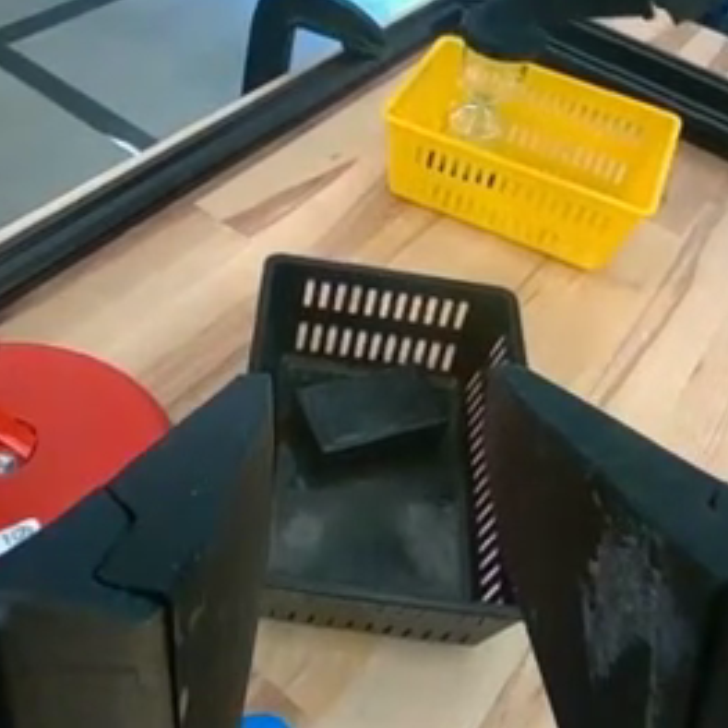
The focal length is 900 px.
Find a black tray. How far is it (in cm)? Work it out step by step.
Pixel: (386, 543)
Edge pixels: (378, 632), (390, 272)
Span in pixels = sqrt((390 - 378)^2 + (632 - 272)^2) = 360 px
True span: about 15.0 cm
Depth = focal length * true span / span in pixels = 900 * 15.0 / 360 = 37.5 cm
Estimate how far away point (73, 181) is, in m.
1.852
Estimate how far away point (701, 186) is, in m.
0.579
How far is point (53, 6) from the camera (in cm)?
238.1
